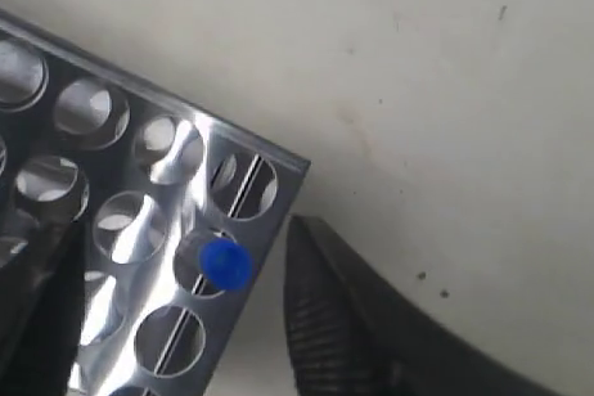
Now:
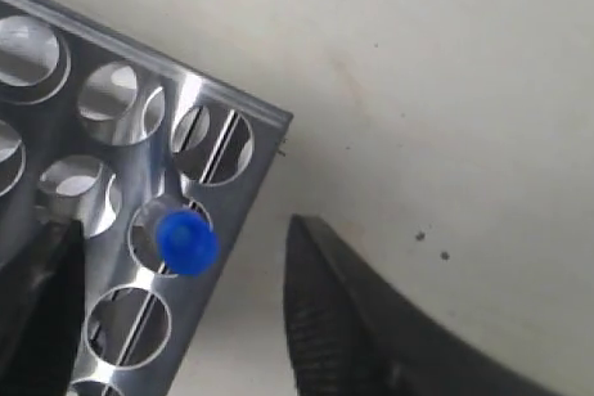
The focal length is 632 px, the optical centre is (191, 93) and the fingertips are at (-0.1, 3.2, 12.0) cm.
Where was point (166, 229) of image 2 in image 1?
[209, 253]
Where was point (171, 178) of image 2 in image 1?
[205, 213]
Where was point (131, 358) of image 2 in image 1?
[168, 367]
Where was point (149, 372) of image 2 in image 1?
[185, 381]
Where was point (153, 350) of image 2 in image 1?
[190, 361]
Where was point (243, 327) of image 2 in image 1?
[261, 357]
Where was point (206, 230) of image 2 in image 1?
[241, 253]
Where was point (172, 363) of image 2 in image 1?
[205, 372]
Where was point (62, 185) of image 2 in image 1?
[104, 221]
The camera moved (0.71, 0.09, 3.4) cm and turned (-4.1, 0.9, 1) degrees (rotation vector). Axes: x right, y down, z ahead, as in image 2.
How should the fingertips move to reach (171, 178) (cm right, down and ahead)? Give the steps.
Same point in image 1: (205, 213)
Lens distortion: small
With the camera's turn undone = (205, 213) rotated by (4.1, -0.9, -1) degrees = (197, 167)
Parallax in x = 197 − 171 = 26 px
Pixels from centre = 197 − 191 = 6 px
Depth = (focal length × move right − pixels from centre × move ahead) ÷ parallax = (632 × 0.71 − 6 × 3.4) ÷ 26 = (448.72 − 20.4) ÷ 26 = 428.32 ÷ 26 = 16.5 cm
Right of the camera = (x − centre x) × depth ÷ focal length = (171 − 191) × 16.5 ÷ 632 = -0.5 cm
Down from the camera = (y − centre y) × depth ÷ focal length = (178 − 93) × 16.5 ÷ 632 = 2.2 cm
From the fingertips = (right, down, depth) − fingertips = (-0.5, 2.2, 16.5) − (-0.1, 3.2, 12.0) = (-0.4, -1.0, 4.5) cm
Would closing now pinch that exact spot? no
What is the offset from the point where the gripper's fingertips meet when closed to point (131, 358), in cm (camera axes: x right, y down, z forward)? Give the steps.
Same point in image 1: (168, 367)
Lens distortion: small
With the camera's turn undone = (168, 367) rotated by (4.1, -0.9, -1) degrees = (163, 315)
Parallax in y = 315 − 358 = -43 px
Pixels from centre = 315 − 93 = 222 px
Depth = (focal length × move down − pixels from centre × move ahead) ÷ parallax = (632 × 0.09 − 222 × 3.4) ÷ (-43) = (56.88 − 754.8) ÷ (-43) = -697.92 ÷ (-43) = 16.2 cm
Right of the camera = (x − centre x) × depth ÷ focal length = (131 − 191) × 16.2 ÷ 632 = -1.5 cm
Down from the camera = (y − centre y) × depth ÷ focal length = (358 − 93) × 16.2 ÷ 632 = 6.8 cm
From the fingertips = (right, down, depth) − fingertips = (-1.5, 6.8, 16.2) − (-0.1, 3.2, 12.0) = (-1.4, 3.6, 4.2) cm
Would closing now pinch that exact spot? no
